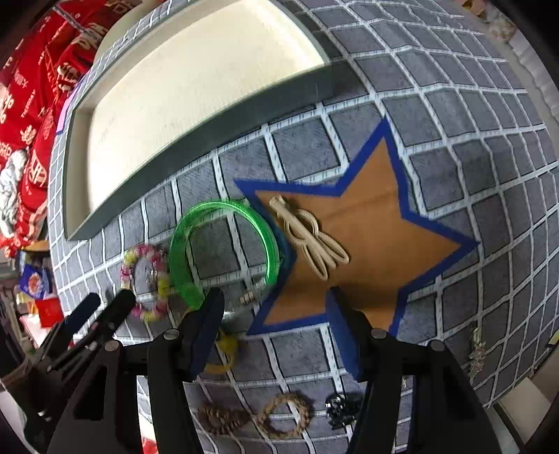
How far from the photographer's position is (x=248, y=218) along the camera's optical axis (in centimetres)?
12.6

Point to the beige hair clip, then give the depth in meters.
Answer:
[308,241], 0.125 meters

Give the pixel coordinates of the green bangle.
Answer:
(223,249)

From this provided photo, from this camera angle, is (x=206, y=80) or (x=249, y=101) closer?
(x=249, y=101)

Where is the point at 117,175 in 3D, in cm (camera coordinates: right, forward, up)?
(-15.5, 16.6, 6.3)

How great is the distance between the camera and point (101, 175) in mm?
174

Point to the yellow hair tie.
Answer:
(223,352)

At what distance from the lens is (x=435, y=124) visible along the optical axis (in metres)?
0.099

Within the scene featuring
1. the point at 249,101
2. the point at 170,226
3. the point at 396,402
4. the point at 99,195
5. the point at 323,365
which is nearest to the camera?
the point at 396,402

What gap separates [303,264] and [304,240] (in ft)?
0.046

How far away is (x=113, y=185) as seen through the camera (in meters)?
0.168

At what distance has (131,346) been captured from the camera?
0.067 meters

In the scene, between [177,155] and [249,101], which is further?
[177,155]

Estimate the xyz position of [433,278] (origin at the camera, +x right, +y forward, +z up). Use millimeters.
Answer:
(100, 105, -25)

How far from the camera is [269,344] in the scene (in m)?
0.134

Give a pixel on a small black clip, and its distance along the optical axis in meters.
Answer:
(341, 407), 0.120 meters

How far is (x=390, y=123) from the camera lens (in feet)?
0.355

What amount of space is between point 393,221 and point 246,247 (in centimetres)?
9.2

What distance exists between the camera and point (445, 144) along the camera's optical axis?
0.322ft

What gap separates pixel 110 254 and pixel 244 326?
15.7 cm

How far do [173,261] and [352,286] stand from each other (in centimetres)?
12.2
